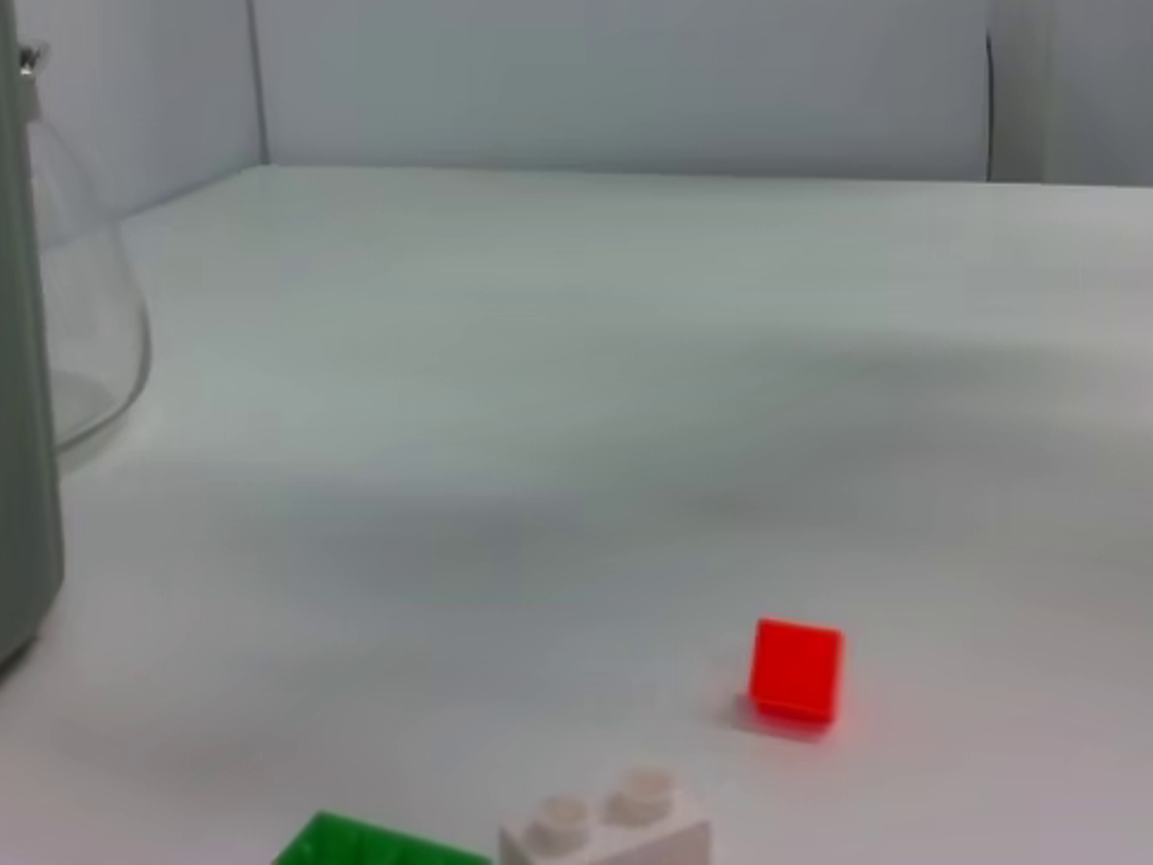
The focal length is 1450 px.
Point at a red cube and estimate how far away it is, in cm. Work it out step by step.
Pixel: (794, 685)
Opposite edges: (790, 718), (802, 626)
Size in the image = √((802 - 790)² + (718 - 626)²) = 93 px
Physical size ≈ 1.8 cm
Depth = focal length · physical size / size in the image = 1450 · 1.8 / 93 = 28.1 cm
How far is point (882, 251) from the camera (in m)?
0.60
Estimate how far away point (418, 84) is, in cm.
81.5
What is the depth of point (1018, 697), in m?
0.29
